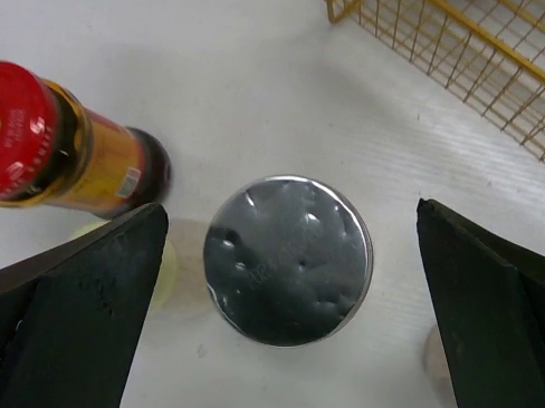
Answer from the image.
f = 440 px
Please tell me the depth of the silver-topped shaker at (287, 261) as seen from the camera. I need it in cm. 15.8 cm
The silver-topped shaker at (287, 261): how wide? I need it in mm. 63 mm
